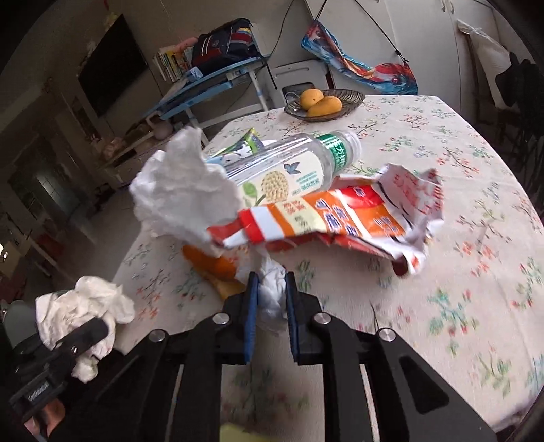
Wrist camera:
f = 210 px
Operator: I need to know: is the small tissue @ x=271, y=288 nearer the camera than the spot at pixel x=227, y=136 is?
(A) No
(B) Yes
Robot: B
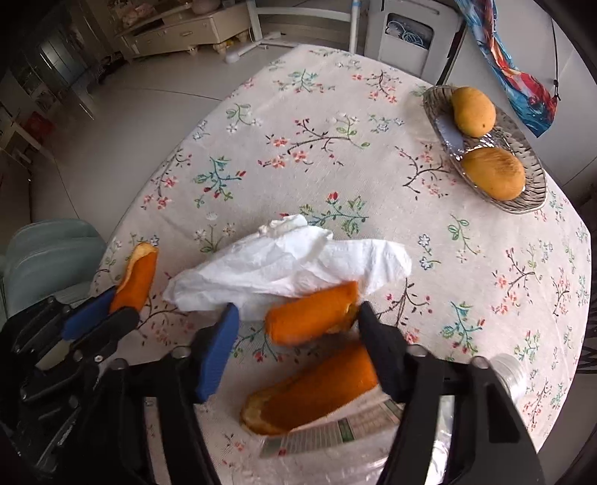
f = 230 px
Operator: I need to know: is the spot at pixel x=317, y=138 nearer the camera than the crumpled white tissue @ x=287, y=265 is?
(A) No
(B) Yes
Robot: A
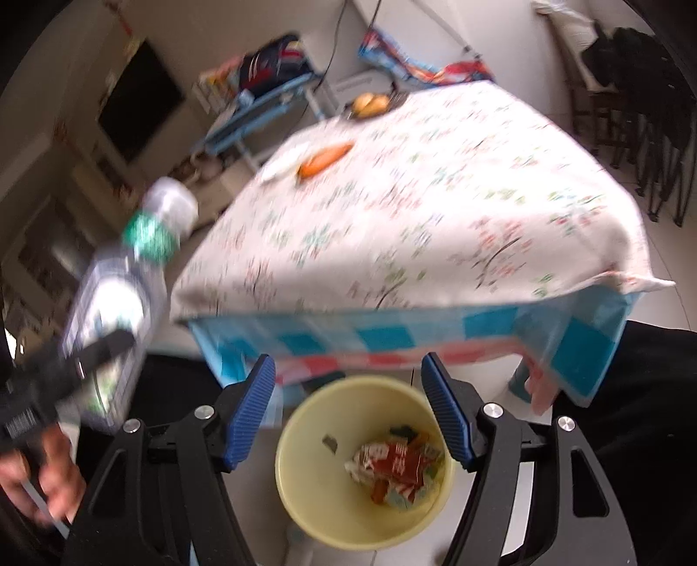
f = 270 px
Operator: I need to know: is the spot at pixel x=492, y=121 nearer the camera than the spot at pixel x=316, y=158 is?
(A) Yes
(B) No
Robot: A
